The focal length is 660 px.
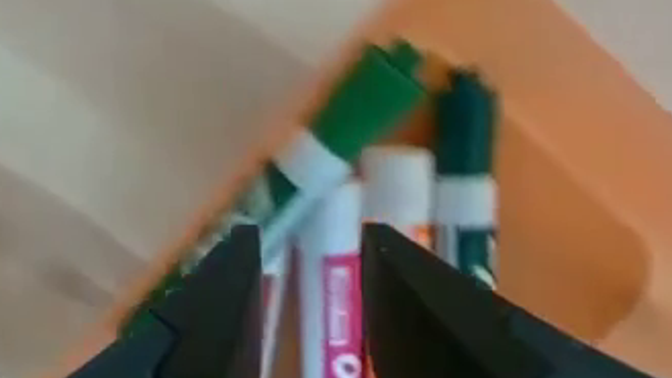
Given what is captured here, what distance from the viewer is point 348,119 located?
0.556ft

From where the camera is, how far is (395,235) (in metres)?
0.103

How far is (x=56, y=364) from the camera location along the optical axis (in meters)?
0.200

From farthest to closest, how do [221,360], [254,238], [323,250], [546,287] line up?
[546,287], [323,250], [254,238], [221,360]

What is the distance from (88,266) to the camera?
19.5 centimetres

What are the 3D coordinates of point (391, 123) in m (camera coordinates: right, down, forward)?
(0.014, -0.017, 0.174)

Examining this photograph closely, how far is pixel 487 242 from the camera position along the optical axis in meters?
0.183

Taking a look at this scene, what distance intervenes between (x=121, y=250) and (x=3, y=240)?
0.119 ft

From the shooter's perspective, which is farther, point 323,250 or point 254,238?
point 323,250

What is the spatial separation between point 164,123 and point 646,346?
154 millimetres

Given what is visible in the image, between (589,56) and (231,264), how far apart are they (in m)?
0.142

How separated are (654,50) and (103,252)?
0.550 ft

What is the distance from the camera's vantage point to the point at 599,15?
19.1cm

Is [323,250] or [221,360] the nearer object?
[221,360]

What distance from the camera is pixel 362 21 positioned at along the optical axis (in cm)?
18.7

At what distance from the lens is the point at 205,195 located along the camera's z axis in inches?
7.59

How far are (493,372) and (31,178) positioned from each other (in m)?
0.162

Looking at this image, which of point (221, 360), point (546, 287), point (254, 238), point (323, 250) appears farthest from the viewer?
point (546, 287)

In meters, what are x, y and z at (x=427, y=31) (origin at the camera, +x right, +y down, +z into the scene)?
(0.025, -0.044, 0.188)

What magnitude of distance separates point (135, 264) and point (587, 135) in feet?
0.444

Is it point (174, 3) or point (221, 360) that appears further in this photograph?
point (174, 3)

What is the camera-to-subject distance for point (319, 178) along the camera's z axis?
17.2cm

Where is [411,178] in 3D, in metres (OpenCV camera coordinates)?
(0.019, -0.003, 0.180)
